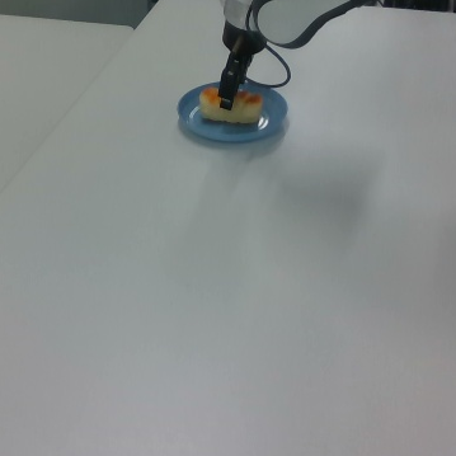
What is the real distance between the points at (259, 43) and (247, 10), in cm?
7.9
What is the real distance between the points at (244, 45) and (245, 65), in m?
0.054
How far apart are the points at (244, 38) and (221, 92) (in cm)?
10.3
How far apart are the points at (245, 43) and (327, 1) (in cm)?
23.7
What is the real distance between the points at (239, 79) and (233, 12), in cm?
13.5
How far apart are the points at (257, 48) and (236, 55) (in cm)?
3.4
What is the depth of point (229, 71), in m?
1.270
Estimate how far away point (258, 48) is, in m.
1.263
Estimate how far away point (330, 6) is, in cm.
102.7
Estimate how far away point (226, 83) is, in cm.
128.6
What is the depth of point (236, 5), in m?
1.198
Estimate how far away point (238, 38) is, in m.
1.248
